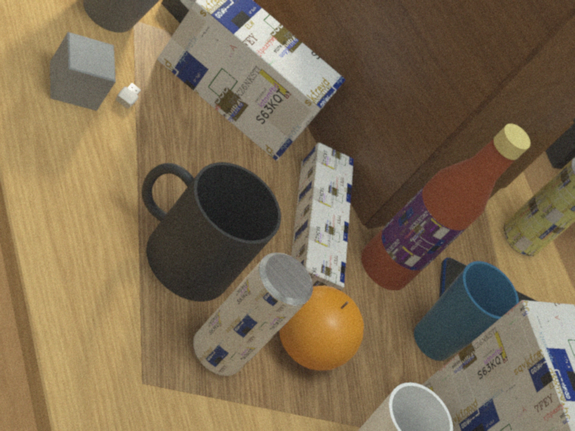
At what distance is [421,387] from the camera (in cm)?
120.3

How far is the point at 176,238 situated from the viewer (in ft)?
4.010

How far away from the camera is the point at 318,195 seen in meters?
1.379

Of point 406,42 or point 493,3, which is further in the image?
point 406,42

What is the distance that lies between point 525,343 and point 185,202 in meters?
0.326

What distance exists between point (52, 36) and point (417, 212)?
412 millimetres

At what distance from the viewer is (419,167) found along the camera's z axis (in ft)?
4.505

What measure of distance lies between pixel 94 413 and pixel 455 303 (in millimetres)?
386

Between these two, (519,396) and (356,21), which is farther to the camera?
(356,21)

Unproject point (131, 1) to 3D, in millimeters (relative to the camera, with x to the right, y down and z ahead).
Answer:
(-159, -219, 1373)

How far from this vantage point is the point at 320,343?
123.5 cm

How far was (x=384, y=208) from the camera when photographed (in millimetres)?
1421

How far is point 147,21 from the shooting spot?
1.457 meters

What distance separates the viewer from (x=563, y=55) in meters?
1.281

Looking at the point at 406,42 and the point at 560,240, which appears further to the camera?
the point at 560,240

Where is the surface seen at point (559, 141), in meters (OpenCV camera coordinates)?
(0.671, -0.182, 3.319)

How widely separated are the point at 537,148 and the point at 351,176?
216mm
